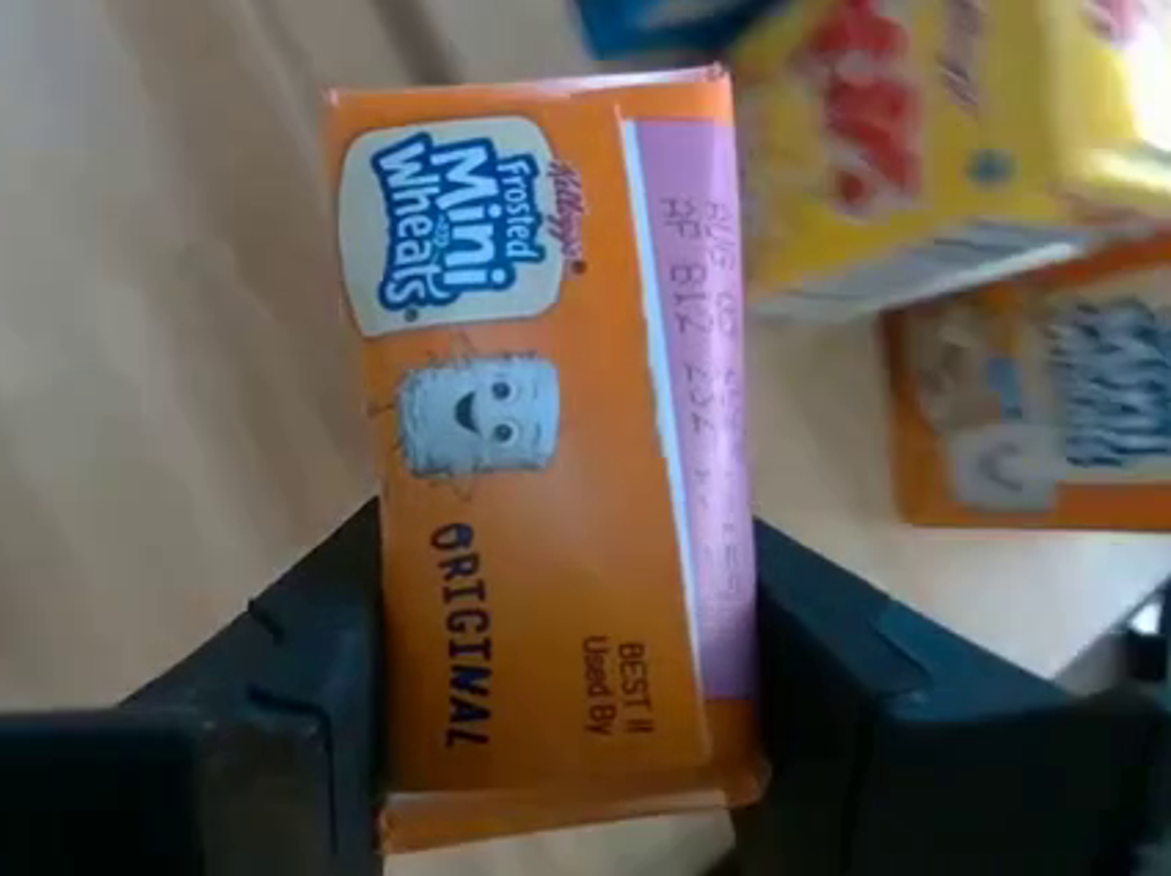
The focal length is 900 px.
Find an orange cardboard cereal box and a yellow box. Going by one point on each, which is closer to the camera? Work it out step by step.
Orange cardboard cereal box: at (538, 196), depth ≈ 7.8 cm
Yellow box: at (973, 92), depth ≈ 18.9 cm
Depths: 7.8 < 18.9
Closer: orange cardboard cereal box
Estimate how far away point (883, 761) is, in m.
0.060
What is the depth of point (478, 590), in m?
0.076
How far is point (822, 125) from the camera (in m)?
0.228
